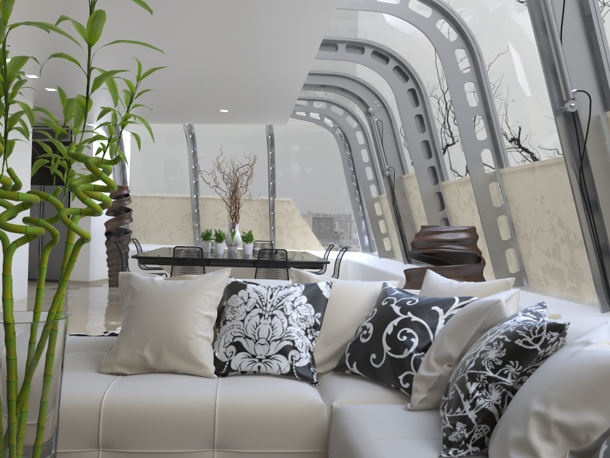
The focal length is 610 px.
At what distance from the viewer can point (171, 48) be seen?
596 centimetres

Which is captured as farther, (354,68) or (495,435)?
(354,68)

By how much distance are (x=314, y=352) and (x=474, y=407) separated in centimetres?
118

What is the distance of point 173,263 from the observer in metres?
7.17

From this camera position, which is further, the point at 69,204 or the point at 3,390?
the point at 69,204

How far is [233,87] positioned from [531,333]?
6312 mm

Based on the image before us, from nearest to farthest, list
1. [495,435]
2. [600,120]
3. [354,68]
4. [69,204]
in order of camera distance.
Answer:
1. [495,435]
2. [600,120]
3. [354,68]
4. [69,204]

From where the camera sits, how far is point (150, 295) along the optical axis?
9.55ft

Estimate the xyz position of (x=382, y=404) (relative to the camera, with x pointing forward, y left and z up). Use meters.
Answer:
(2.55, -0.33, -0.74)

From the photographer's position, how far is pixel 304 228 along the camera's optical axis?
11883 mm

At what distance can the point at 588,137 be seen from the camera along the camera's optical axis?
11.9ft

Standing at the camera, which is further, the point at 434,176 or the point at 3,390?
the point at 434,176

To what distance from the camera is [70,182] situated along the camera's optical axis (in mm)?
1515

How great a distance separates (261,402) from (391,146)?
6.14m

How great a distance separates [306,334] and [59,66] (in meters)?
5.34

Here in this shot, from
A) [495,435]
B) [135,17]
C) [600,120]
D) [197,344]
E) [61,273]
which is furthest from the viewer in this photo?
[135,17]

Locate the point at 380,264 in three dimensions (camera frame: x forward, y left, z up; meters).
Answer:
(9.00, -1.12, -0.53)

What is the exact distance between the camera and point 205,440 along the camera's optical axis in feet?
8.03

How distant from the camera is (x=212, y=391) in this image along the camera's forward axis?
101 inches

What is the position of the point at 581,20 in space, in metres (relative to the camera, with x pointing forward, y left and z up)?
(3.62, -1.64, 1.24)

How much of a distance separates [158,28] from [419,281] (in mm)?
3182

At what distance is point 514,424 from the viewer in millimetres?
1607

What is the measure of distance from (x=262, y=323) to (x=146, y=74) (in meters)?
1.66
